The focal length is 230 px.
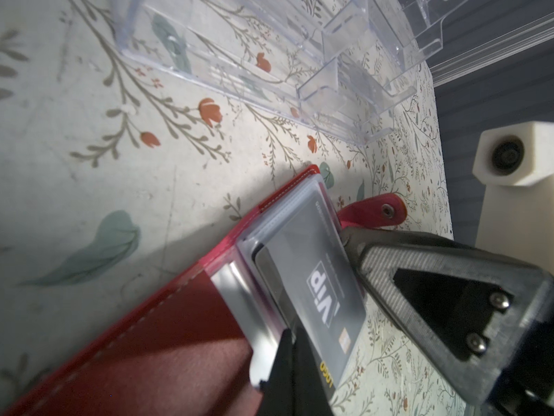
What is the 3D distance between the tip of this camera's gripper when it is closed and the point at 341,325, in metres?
0.037

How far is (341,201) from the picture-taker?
183 millimetres

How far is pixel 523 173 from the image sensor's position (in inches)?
4.40

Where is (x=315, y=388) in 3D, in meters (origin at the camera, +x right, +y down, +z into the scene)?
(0.011, 0.047, 0.065)

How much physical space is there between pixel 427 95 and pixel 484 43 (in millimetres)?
225

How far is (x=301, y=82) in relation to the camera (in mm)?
160

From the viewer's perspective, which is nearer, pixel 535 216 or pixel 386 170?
pixel 535 216

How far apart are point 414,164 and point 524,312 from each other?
312 mm

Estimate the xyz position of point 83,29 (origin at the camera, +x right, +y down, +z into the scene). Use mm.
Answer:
(-61, -53, 78)

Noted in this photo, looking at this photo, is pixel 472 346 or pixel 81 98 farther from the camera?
pixel 472 346

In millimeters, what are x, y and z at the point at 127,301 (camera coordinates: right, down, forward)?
(-48, 28, 78)

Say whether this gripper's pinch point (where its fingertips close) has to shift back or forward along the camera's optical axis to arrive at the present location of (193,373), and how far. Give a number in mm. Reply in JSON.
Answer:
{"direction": "back", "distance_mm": 18}

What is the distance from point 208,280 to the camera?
0.081m

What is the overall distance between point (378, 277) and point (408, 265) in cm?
1.5

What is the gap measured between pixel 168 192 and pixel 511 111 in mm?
771

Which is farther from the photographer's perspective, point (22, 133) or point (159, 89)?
point (159, 89)

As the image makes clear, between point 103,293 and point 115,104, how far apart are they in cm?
5.7

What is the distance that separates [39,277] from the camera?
2.58 inches

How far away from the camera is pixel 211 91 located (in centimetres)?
10.9

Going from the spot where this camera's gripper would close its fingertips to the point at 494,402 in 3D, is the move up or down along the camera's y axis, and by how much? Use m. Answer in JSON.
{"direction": "down", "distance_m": 0.032}

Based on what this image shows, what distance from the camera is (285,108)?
0.469ft

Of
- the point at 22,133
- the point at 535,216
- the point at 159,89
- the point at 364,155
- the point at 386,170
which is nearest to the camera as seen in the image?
the point at 22,133

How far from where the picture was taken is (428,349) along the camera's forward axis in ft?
0.348

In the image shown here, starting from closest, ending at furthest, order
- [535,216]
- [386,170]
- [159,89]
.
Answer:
[159,89]
[535,216]
[386,170]

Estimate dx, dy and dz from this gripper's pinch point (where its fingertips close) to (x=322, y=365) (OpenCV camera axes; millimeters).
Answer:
(14, 15, 7)

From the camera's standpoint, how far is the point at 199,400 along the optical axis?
0.078 metres

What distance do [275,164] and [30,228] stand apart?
9.7 centimetres
